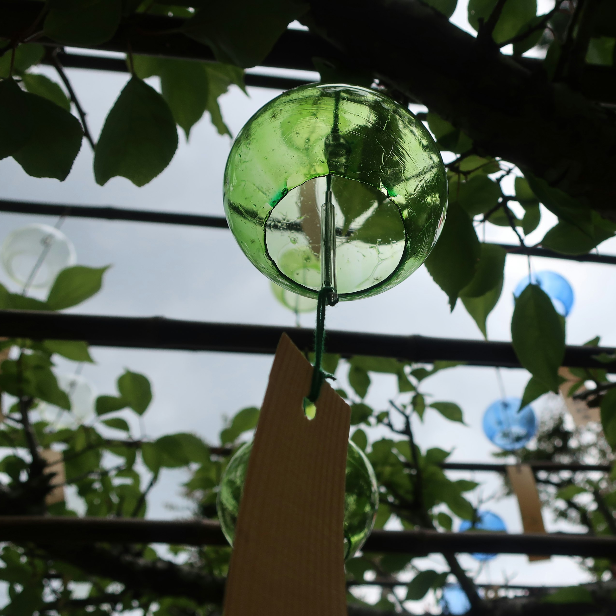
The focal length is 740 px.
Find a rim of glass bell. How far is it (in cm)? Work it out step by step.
Pixel: (341, 295)
Edges: (263, 248), (409, 239)
Apparent size = sqrt((409 - 263)^2 + (248 - 239)^2) = 146 px
True size ≈ 5.8 cm
Distance from the camera = focal length * true size / apparent size = 740 * 5.8 / 146 = 29.4 cm
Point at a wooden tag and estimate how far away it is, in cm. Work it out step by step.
Pixel: (528, 501)
Edges: (518, 465), (542, 560)
Apparent size = sqrt((542 - 518)^2 + (560 - 465)^2) = 98 px
True size ≈ 11.7 cm
Distance from the camera = focal length * true size / apparent size = 740 * 11.7 / 98 = 88.3 cm
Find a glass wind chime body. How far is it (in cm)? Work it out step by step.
Pixel: (336, 192)
Edges: (228, 157), (441, 225)
Apparent size = sqrt((441 - 228)^2 + (225 - 157)^2) = 224 px
True size ≈ 8.6 cm
Distance from the camera = focal length * true size / apparent size = 740 * 8.6 / 224 = 28.4 cm
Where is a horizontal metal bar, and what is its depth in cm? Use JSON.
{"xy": [379, 541], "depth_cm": 65.6}
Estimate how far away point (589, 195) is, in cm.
38.8
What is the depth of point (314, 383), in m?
0.24
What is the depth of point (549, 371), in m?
0.42
